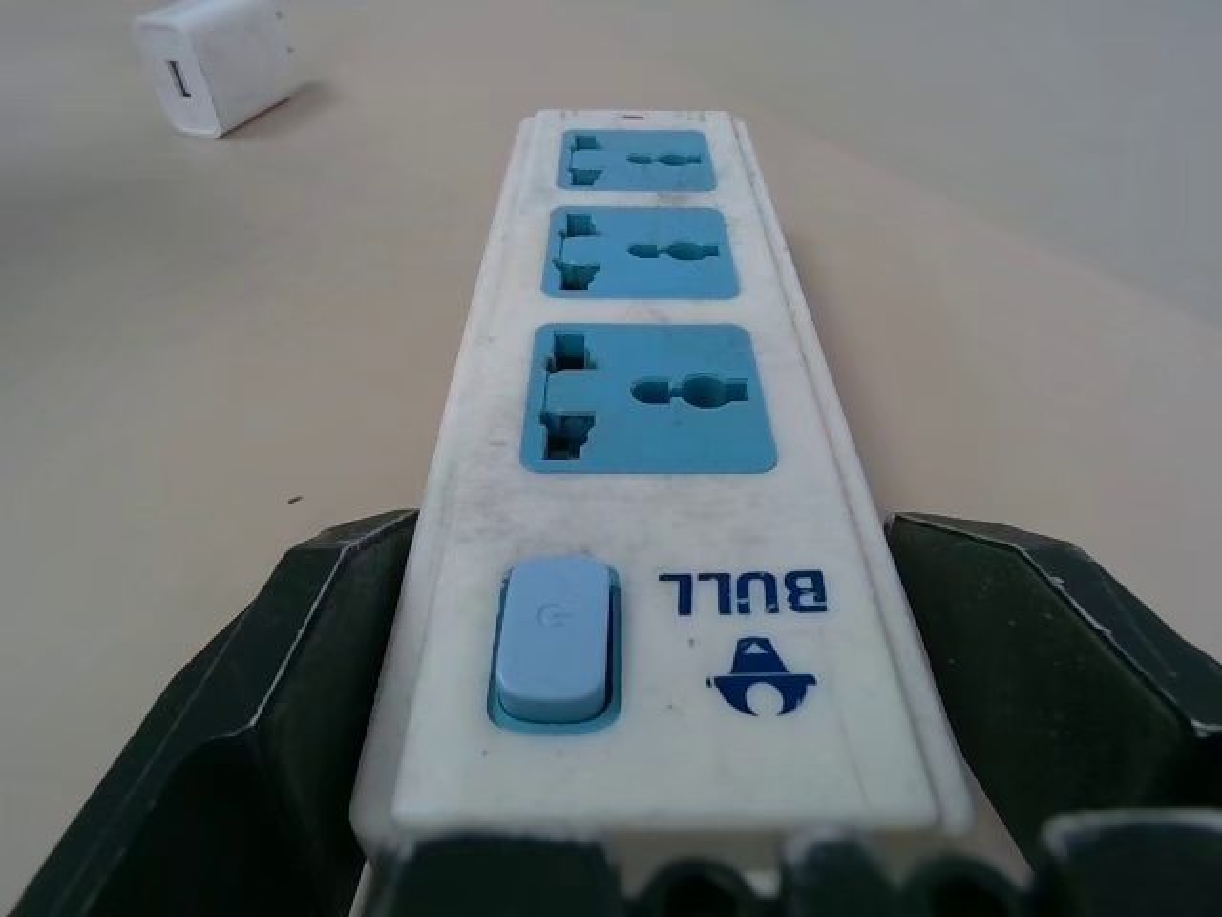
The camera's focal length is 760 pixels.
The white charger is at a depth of 22 cm.
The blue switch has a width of 1 cm.
